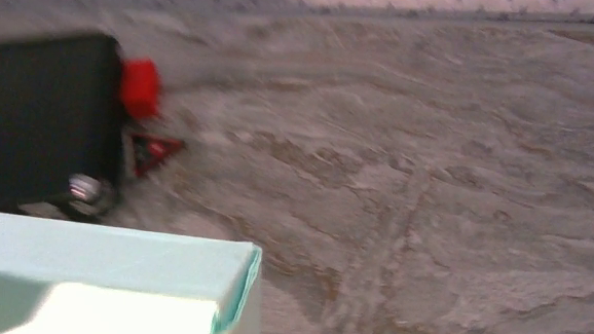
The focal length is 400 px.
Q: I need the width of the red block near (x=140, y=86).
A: 4.2 centimeters
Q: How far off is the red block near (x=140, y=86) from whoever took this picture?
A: 43.1 centimeters
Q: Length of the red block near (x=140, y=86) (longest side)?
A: 6.6 centimeters
